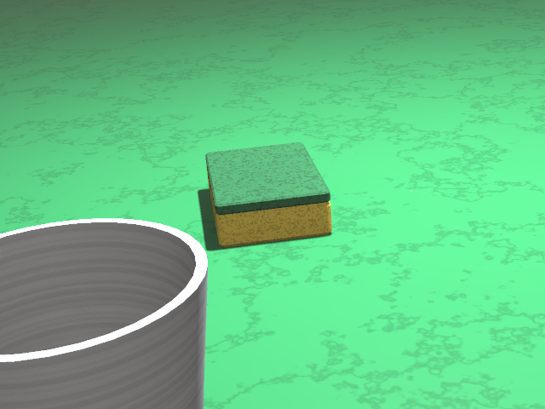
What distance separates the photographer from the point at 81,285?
0.26 meters

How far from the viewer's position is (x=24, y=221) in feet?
1.66

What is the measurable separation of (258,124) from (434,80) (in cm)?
17.8

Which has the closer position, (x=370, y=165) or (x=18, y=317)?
(x=18, y=317)

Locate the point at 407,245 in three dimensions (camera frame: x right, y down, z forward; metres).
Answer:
(0.067, 0.020, 0.431)

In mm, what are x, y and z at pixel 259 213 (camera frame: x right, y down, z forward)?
(-7, 5, 442)

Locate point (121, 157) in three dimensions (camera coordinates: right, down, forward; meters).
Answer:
(-0.105, -0.033, 0.608)

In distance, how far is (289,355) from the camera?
34.3cm

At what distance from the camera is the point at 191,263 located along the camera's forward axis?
9.04 inches

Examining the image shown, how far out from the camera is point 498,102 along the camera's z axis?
0.66 m

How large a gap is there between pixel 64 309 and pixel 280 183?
216 mm

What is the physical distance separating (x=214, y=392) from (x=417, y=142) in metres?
0.31

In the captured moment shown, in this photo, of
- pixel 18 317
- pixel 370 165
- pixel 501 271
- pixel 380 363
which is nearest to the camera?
pixel 18 317

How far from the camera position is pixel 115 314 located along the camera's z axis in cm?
25.8

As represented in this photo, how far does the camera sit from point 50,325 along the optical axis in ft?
0.84

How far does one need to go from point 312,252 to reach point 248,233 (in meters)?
0.04

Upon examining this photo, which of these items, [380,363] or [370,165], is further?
[370,165]

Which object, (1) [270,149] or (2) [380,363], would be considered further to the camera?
(1) [270,149]

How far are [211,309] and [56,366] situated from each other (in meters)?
0.20

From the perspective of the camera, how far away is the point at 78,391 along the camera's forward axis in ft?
0.62

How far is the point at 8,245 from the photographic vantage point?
248 millimetres

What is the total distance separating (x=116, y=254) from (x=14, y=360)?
74 millimetres

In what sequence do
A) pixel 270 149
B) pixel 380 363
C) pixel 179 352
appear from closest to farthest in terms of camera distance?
pixel 179 352 → pixel 380 363 → pixel 270 149
